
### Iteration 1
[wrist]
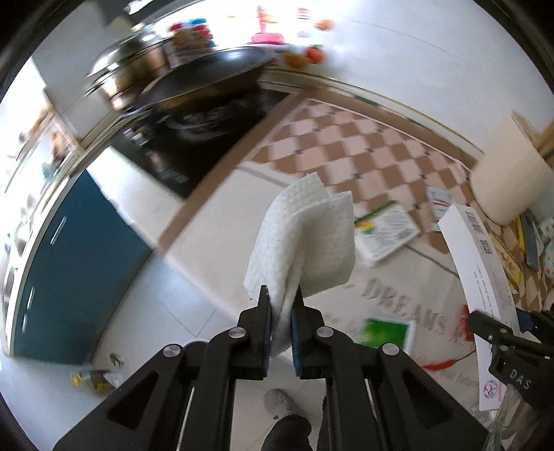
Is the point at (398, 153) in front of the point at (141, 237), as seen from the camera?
Yes
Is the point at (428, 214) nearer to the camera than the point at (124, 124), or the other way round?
The point at (428, 214)
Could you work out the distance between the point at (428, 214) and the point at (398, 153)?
Roughly 14.6 centimeters

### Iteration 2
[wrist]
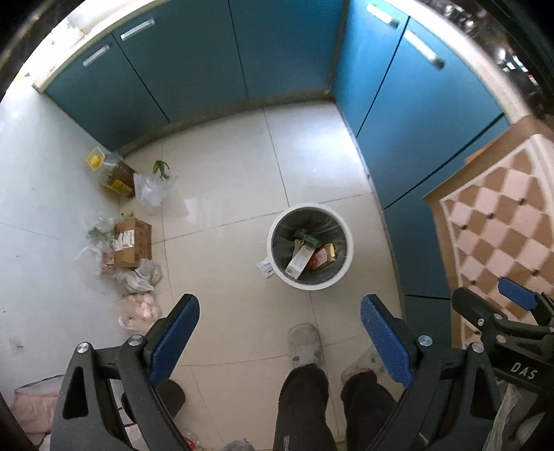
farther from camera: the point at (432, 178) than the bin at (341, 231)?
No
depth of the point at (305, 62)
Roughly 64.5 centimeters
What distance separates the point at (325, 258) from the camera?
Roughly 66.8 centimeters
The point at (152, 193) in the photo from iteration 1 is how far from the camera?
Roughly 38.0 centimeters
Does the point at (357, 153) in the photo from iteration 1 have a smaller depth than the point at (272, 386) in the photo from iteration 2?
Yes
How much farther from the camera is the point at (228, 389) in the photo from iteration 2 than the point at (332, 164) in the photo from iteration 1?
35.3 centimeters
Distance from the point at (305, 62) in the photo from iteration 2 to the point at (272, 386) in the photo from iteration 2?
Roughly 133.8 centimeters
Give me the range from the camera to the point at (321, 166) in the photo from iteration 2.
Roughly 86.2 centimeters
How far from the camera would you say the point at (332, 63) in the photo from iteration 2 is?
Roughly 65.9 centimeters
